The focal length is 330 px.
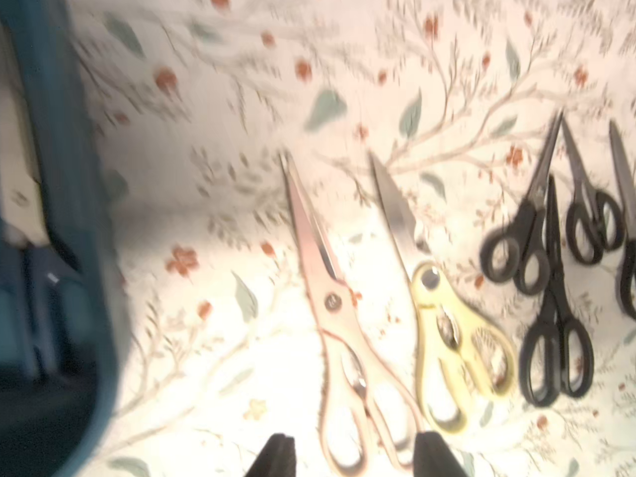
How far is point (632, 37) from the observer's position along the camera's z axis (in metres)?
0.271

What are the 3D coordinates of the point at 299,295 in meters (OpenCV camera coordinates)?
(-0.011, 0.034, 0.214)

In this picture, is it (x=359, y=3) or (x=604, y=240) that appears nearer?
(x=359, y=3)

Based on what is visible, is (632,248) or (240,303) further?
(632,248)

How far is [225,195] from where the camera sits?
8.01 inches

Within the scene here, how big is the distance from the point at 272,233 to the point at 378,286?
3.12 inches

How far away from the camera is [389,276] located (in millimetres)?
227

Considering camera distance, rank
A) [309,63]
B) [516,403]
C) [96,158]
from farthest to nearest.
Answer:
1. [516,403]
2. [309,63]
3. [96,158]

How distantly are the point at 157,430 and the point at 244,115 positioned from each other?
0.179 m

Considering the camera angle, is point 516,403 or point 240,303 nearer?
point 240,303

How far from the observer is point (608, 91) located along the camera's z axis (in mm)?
266

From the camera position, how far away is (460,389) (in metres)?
0.239

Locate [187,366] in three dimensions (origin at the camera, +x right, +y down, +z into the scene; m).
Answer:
(-0.075, 0.071, 0.200)

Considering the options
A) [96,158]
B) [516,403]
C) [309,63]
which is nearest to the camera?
[96,158]

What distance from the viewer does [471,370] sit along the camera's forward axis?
0.775 ft

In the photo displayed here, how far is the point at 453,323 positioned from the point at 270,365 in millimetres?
131

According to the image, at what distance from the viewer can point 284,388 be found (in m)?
0.212

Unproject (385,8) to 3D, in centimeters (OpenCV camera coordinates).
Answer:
(4.6, -14.1, 22.4)

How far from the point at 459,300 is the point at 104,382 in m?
0.206

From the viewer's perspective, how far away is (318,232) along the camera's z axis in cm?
21.4

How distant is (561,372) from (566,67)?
231 mm

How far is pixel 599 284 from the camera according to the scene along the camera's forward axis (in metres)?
0.268

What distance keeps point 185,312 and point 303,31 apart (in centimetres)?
17.3
